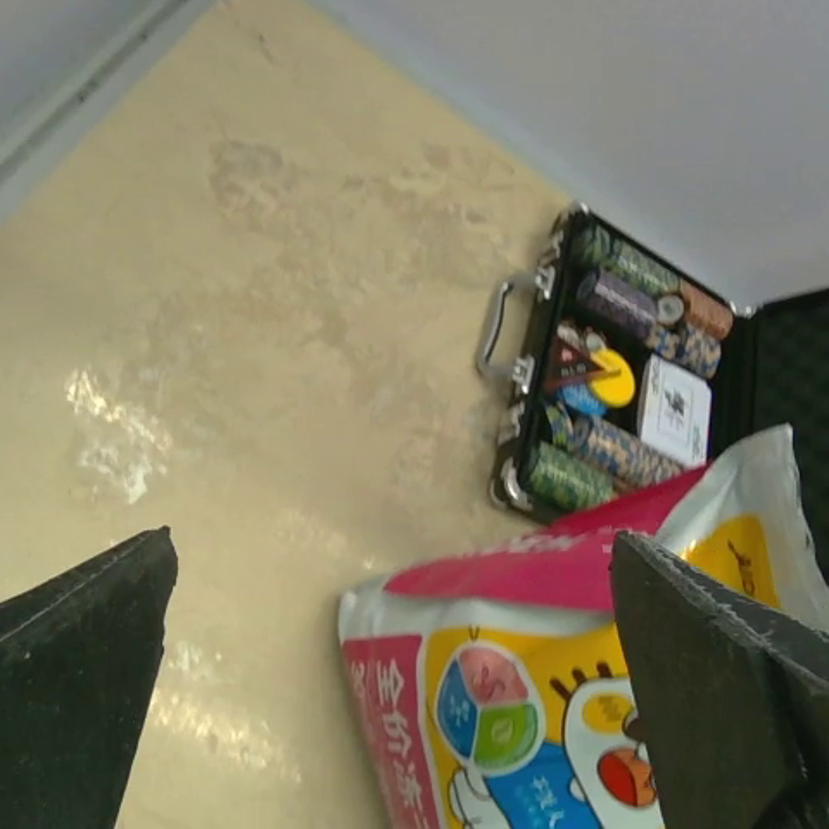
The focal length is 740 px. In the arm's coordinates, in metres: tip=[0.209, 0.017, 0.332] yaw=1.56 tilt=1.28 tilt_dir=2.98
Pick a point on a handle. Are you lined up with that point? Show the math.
Handle: at (515, 370)
Going straight down, the gripper lands at: (152, 667)
Gap right in the picture ≈ 0.232 m
Gap up in the picture ≈ 0.227 m
Picture right, in the arm's axes = (cos(yaw), sin(yaw)) = (cos(1.56), sin(1.56)) = (0.011, 1.000)
Picture up, in the arm's axes = (-sin(yaw), cos(yaw)) = (-1.000, 0.011)
Move = gap right × picture right + gap up × picture up = 0.232 × (0.011, 1.000) + 0.227 × (-1.000, 0.011) = (-0.224, 0.234) m
Target = tip + move = (0.209, 0.017) + (-0.224, 0.234) = (-0.015, 0.251) m
Length of the move = √((-0.224)² + 0.234²) = 0.324 m
Lined up (within 0.02 m)? 0.324 ≥ 0.02, so no
